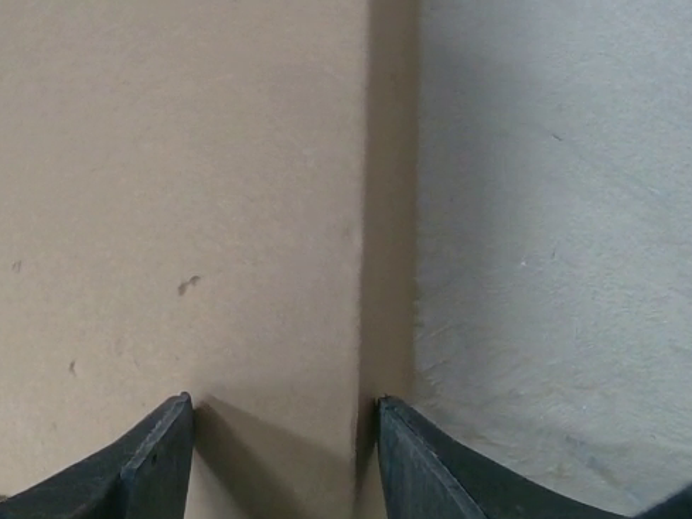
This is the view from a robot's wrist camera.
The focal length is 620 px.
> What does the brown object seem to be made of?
It seems to be made of cardboard.
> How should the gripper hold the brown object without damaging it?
Close the fingers gently so they don't dent or crush its sides.
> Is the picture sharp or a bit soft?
A bit soft
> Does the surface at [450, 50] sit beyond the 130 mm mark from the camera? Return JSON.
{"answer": true}
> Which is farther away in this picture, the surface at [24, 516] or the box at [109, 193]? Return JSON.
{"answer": "box at [109, 193]"}
